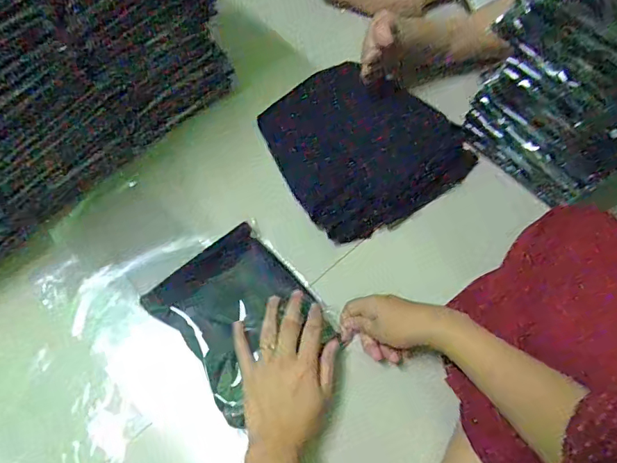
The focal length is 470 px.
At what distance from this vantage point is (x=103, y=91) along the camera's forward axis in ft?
1.779

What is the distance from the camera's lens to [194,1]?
545mm

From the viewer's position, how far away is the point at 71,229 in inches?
22.67

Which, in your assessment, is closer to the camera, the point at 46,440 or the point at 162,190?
the point at 46,440

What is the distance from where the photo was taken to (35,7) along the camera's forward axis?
428 mm

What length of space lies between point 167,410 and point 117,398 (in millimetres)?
61

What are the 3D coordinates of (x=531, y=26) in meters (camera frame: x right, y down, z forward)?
(0.208, -0.191, 0.440)

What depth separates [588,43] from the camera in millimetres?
403

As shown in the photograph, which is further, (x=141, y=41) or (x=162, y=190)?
(x=162, y=190)

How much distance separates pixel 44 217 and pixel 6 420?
0.229 metres

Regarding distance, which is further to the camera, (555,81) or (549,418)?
(555,81)

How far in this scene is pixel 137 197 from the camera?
1.977 feet

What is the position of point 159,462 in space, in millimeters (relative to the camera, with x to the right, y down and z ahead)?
(-154, 239, 487)

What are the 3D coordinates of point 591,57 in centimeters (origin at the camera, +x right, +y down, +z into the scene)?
(24.6, -15.1, 41.0)

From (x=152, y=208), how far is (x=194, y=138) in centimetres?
11.3

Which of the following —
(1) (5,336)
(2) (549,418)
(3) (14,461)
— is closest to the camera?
(2) (549,418)

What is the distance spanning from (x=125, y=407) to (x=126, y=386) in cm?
2.1

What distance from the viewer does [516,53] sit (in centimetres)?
47.1

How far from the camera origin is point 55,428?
0.511m

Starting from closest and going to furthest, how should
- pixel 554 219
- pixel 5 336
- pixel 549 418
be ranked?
pixel 549 418, pixel 554 219, pixel 5 336

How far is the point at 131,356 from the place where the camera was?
0.536m

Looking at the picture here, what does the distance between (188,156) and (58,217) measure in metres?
0.175

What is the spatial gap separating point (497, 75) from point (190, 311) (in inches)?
16.48
